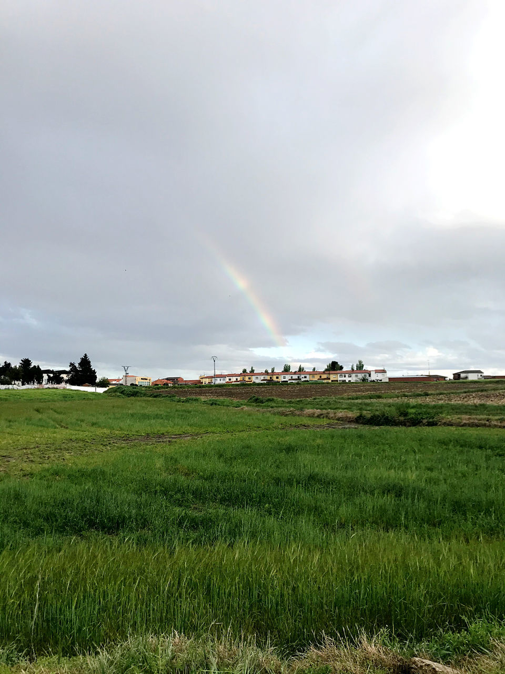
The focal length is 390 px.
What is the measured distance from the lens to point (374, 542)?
5.70 m

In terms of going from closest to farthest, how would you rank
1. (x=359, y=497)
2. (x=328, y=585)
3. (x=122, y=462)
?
(x=328, y=585) → (x=359, y=497) → (x=122, y=462)

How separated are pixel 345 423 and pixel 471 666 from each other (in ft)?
98.6

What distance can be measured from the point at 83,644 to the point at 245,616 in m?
1.33

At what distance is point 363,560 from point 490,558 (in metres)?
1.53

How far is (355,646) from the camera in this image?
302 centimetres

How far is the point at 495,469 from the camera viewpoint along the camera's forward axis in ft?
39.7

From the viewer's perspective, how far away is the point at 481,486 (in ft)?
32.3

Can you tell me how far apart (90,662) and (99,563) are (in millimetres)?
2088

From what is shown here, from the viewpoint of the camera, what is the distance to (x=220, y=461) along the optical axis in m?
12.9

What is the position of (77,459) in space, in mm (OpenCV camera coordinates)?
(-6247, 4374, 13914)

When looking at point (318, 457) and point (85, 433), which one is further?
point (85, 433)

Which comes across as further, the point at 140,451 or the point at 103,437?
the point at 103,437

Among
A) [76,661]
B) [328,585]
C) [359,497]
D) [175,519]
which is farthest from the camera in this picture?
[359,497]

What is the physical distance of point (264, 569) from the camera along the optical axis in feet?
14.0

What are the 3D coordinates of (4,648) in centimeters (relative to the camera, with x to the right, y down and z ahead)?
(-189, 237, 297)

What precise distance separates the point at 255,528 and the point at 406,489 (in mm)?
4671

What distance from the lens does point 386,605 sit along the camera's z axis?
3.61 meters

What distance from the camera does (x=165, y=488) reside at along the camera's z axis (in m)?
9.46

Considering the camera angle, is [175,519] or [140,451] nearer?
[175,519]

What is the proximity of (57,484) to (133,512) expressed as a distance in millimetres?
3488

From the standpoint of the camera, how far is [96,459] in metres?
13.7

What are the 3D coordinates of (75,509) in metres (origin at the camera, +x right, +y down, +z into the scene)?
(-3.48, 3.39, 7.69)
